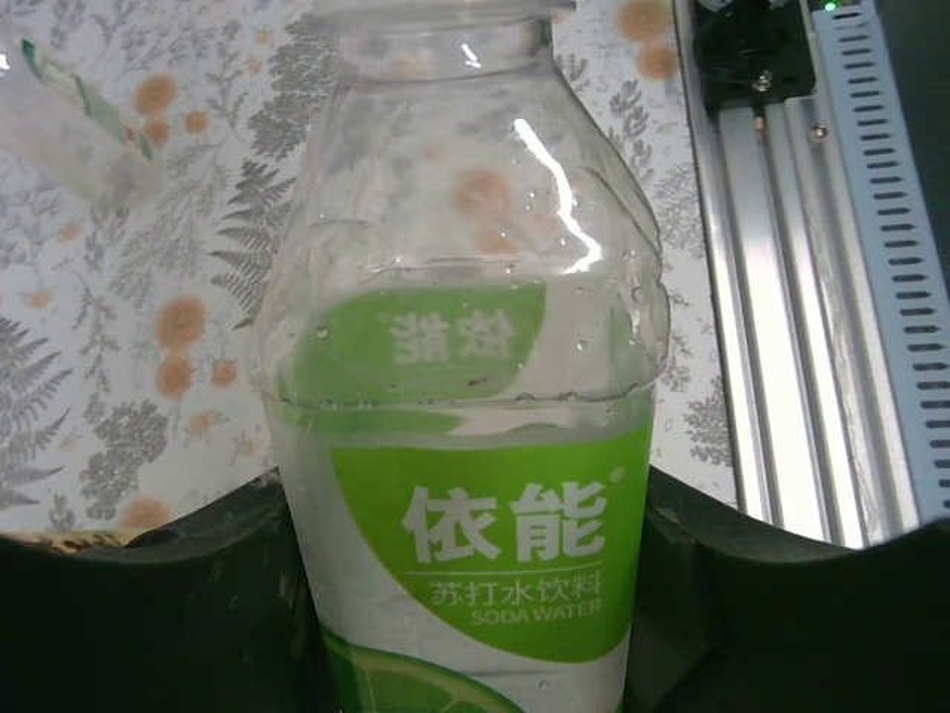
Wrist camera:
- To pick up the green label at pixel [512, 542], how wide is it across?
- 0.036 meters
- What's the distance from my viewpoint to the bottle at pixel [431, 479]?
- 0.070 meters
